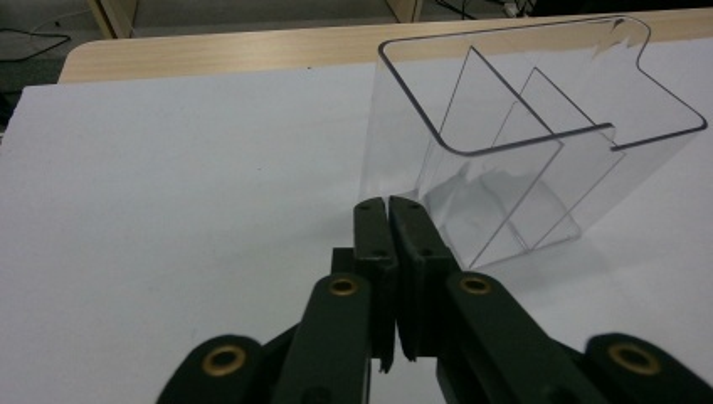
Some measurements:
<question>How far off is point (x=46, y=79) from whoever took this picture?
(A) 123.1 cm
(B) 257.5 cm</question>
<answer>A</answer>
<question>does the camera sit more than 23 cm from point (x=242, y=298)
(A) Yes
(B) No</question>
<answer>B</answer>
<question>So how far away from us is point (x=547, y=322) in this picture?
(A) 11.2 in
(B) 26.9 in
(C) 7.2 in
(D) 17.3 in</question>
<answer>C</answer>
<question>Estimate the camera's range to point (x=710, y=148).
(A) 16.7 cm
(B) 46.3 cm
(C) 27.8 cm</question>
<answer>C</answer>
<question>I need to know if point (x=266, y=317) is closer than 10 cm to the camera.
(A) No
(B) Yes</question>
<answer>A</answer>
